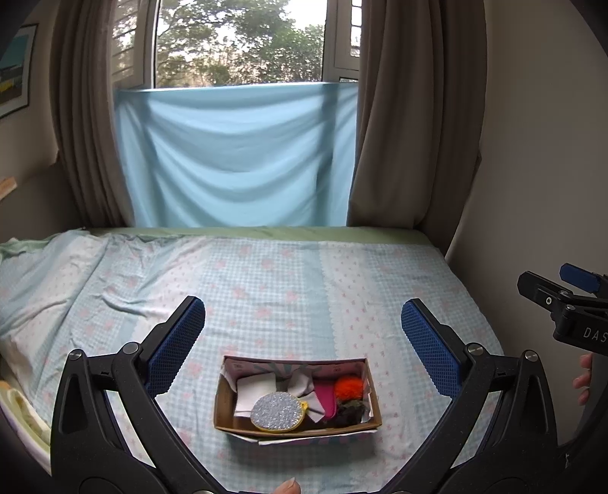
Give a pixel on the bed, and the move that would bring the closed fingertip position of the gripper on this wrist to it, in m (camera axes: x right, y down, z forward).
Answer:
[266,289], offset (-0.123, 0.142, 0.612)

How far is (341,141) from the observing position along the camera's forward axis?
1005 mm

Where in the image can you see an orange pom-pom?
[348,388]

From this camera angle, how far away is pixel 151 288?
0.67 metres

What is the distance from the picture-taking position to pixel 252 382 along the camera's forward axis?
434 mm

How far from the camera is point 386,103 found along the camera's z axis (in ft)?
2.44

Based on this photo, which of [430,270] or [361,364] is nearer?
[361,364]

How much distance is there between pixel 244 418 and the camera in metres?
0.38

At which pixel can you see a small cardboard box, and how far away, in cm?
(297,395), 41.5 cm

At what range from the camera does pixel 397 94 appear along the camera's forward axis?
28.75 inches

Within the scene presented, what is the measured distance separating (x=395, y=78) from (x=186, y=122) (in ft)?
2.99

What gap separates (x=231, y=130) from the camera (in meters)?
0.94

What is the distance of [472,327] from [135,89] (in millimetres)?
1877

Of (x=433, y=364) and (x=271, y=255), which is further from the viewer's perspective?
(x=271, y=255)

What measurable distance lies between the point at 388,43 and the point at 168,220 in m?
1.32

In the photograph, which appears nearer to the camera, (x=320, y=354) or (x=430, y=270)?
(x=320, y=354)

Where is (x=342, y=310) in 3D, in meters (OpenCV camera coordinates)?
(0.116, 0.233, 0.690)

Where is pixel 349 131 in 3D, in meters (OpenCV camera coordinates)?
(0.206, -0.469, 0.980)

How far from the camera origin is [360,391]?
0.41 meters

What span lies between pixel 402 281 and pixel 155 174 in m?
1.24
